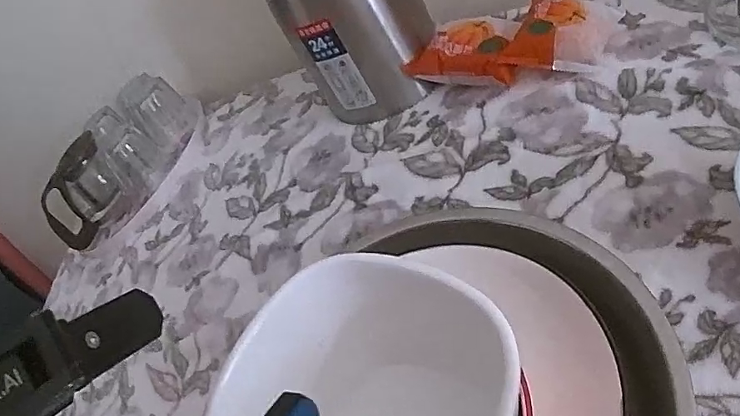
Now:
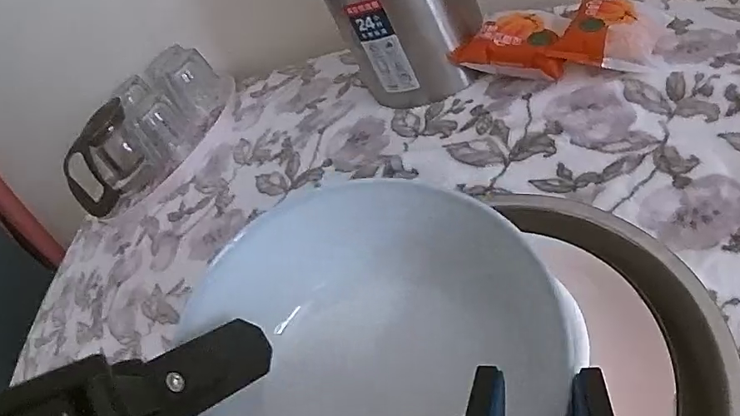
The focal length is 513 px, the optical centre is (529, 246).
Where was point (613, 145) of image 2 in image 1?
[565, 148]
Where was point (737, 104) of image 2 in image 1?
[690, 97]
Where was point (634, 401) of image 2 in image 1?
[580, 407]
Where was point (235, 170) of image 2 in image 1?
[206, 196]
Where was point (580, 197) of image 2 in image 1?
[534, 204]
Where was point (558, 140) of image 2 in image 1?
[511, 146]
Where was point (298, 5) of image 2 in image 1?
[257, 26]
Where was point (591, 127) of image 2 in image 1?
[544, 131]
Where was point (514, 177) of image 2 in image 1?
[470, 187]
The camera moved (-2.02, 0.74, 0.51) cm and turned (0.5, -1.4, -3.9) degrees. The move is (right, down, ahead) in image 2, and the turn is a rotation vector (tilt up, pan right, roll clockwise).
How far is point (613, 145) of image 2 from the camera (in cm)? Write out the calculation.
Same point in image 1: (565, 148)
Lens distortion: small
Without the rotation = (565, 148) rotated by (-0.5, 1.4, 3.9) degrees = (584, 156)
Parallax in x = 584 - 613 = -29 px
Pixels from centre = 584 - 529 = 55 px
Depth = (focal length × move right - pixels from centre × move ahead) / parallax = (513 × (-2.02) - 55 × 0.51) / (-29) = (-1036.26 - 28.05) / (-29) = -1064.31 / (-29) = 36.7 cm
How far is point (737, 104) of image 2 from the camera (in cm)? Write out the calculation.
Same point in image 1: (690, 97)
Lens distortion: too large to triangulate
Estimated depth ≈ 36.0 cm
